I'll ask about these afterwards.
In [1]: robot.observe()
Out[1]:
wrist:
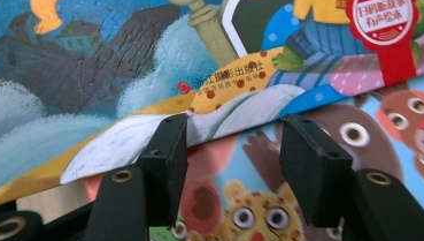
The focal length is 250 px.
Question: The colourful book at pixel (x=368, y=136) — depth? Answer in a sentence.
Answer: That's 11.2 cm.

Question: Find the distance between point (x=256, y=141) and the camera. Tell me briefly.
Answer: About 11.1 cm from the camera.

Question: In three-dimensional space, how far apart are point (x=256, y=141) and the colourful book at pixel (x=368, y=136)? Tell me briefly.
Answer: Straight line: 5.0 cm.

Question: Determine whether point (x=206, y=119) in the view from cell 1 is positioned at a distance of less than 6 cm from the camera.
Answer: Nope.

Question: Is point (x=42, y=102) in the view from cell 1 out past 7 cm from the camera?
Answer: Yep.

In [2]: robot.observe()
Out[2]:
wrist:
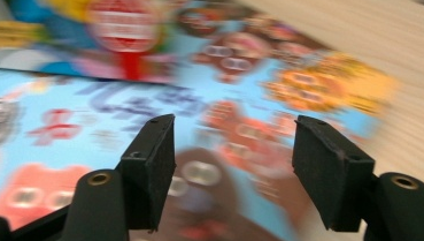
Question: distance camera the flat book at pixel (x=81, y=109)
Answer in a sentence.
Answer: That's 14.5 cm.

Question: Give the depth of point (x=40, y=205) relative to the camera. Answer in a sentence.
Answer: The depth is 11.4 cm.

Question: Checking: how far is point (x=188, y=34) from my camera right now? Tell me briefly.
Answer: About 18.8 cm.

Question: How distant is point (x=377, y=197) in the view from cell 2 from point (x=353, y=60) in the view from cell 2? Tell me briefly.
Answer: Best guess: 14.3 cm.

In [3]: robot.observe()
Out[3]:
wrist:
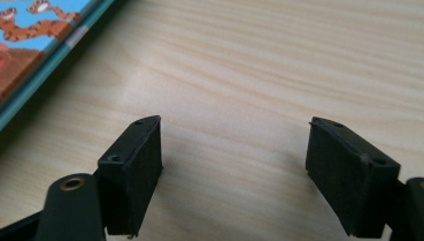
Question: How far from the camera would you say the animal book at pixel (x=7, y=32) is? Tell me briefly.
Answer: Maybe 10.0 cm.

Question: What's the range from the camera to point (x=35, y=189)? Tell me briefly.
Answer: Depth: 10.1 cm.

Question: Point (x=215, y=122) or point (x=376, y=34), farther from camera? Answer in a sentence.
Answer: That would be point (x=376, y=34).

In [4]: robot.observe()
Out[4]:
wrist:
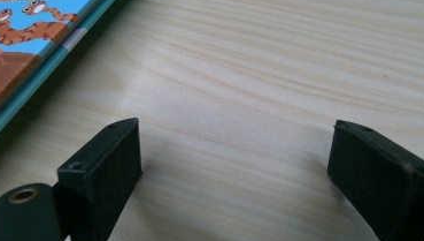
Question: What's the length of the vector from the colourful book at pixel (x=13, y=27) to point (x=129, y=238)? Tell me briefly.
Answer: About 9.3 cm apart.

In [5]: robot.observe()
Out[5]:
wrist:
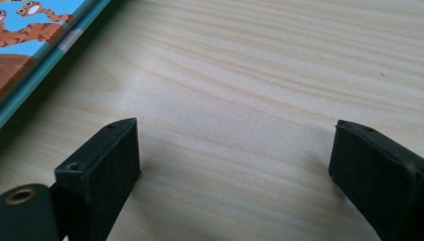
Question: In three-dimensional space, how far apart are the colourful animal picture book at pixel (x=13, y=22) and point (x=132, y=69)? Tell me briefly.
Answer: approx 5.0 cm

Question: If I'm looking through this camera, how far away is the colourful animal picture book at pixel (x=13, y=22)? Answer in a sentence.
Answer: The camera is 9.8 cm from the colourful animal picture book at pixel (x=13, y=22).

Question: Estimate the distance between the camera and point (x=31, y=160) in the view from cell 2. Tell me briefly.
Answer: 12.6 cm or so.

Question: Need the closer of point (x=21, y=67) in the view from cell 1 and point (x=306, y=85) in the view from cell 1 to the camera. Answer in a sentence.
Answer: Point (x=21, y=67) in the view from cell 1 is closest.

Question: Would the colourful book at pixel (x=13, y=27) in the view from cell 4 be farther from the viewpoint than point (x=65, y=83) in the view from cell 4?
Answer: Nope.

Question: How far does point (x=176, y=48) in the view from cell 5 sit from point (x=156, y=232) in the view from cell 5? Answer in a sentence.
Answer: The distance is about 8.9 cm.

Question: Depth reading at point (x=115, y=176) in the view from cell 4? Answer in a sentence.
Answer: Its depth is about 7.0 cm.

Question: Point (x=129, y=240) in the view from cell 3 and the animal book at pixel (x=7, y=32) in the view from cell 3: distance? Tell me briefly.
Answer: 9.6 cm

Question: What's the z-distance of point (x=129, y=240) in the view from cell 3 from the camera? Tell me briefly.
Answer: Somewhere near 9.2 cm.

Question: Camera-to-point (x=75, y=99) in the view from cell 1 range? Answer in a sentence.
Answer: It's 9.5 cm away.

